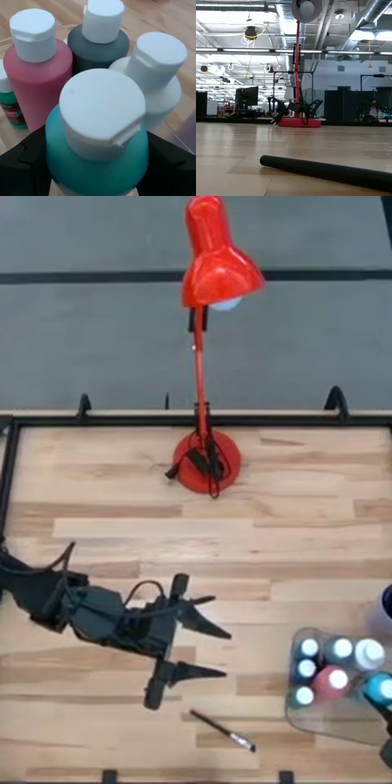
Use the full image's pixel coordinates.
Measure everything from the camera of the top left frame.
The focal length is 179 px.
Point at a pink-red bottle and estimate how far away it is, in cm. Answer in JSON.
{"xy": [37, 63], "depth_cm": 11.5}
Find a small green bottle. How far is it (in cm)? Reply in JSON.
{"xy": [6, 94], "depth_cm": 17.7}
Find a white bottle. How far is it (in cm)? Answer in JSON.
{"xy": [153, 80], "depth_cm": 10.2}
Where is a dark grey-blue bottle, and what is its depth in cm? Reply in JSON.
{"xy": [98, 44], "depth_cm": 12.7}
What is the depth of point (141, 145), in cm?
6.9
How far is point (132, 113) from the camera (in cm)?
5.3
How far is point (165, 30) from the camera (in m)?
0.390
